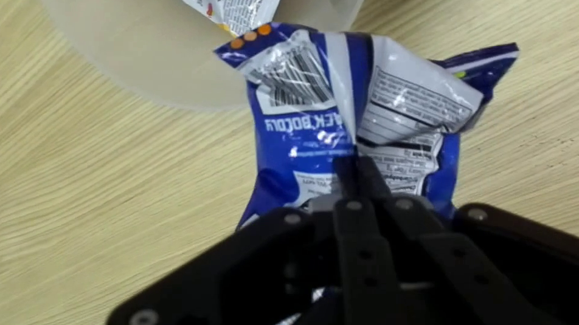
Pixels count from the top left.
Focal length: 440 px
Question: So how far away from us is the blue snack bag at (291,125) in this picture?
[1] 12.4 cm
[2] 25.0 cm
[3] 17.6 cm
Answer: 3

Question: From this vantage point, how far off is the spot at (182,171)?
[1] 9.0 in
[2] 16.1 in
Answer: 2

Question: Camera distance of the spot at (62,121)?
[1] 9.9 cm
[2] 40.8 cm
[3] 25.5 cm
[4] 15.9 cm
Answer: 2

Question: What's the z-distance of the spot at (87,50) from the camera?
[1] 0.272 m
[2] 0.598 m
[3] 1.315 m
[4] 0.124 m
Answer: 1

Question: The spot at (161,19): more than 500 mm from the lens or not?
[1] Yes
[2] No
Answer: 2

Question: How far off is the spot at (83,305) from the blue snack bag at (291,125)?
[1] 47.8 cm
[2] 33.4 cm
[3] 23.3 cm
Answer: 1

